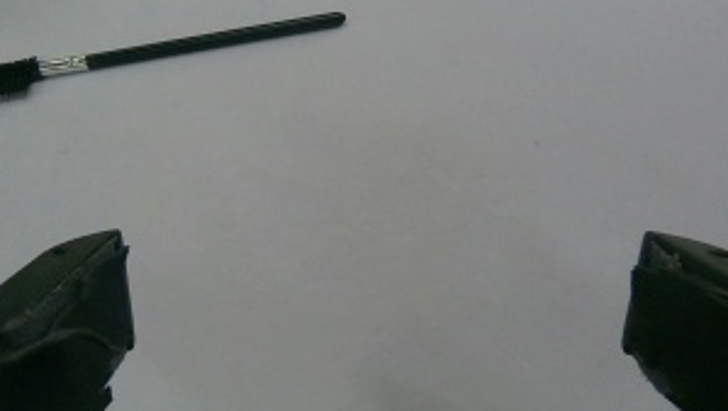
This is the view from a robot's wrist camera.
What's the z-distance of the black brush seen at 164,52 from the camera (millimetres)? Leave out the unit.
228
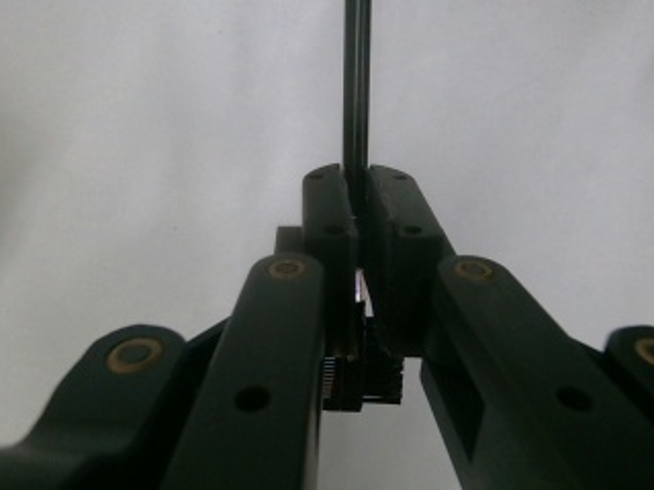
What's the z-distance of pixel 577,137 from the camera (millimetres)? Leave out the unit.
176
